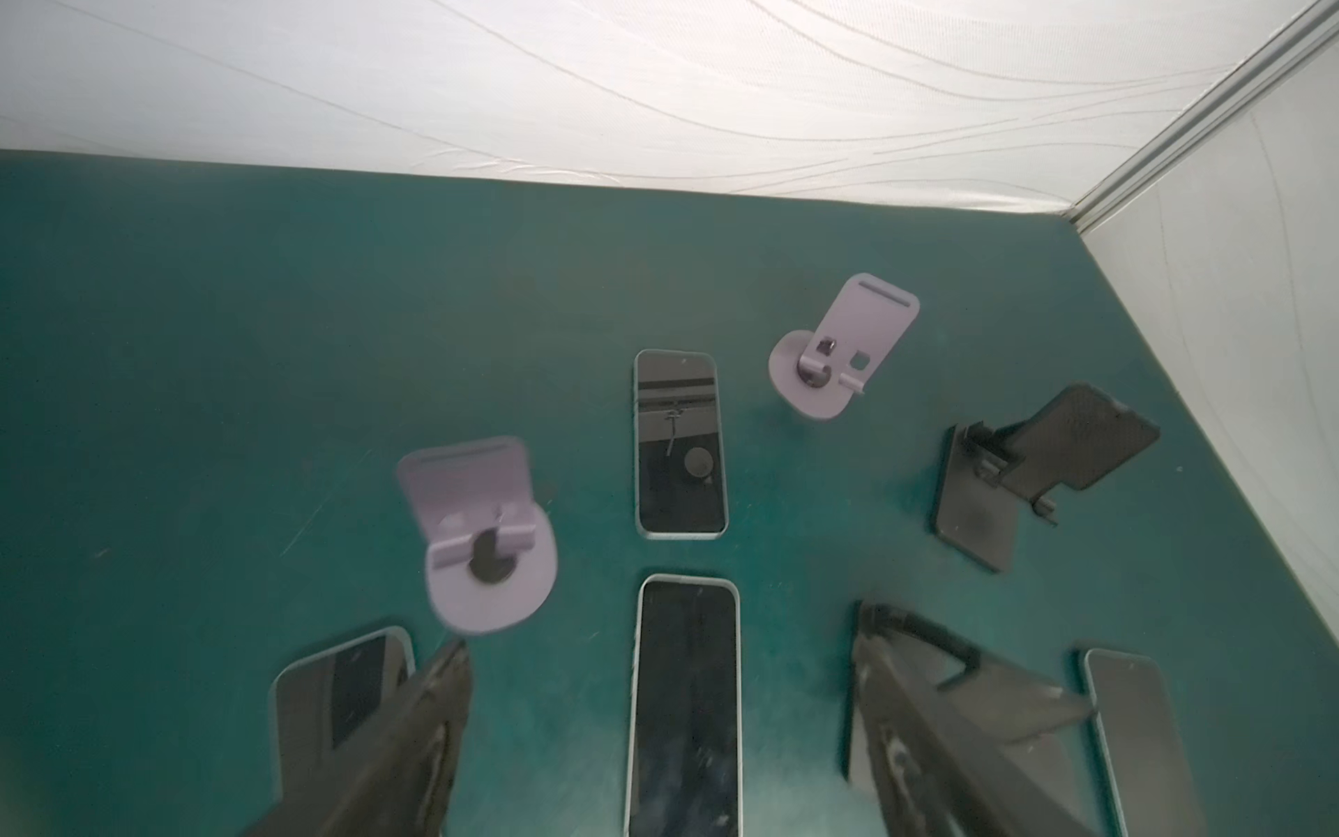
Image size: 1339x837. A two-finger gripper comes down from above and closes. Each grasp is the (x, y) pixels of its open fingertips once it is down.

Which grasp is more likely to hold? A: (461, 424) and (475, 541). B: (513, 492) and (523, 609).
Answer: A

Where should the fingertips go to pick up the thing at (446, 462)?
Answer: [[390, 495], [545, 472]]

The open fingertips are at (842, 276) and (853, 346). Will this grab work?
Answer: Yes

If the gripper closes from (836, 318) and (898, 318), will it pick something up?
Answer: No

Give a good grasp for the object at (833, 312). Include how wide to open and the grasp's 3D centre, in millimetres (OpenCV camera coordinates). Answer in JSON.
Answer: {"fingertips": [[819, 297], [909, 344]], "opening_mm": 76, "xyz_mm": [155, -58, 361]}

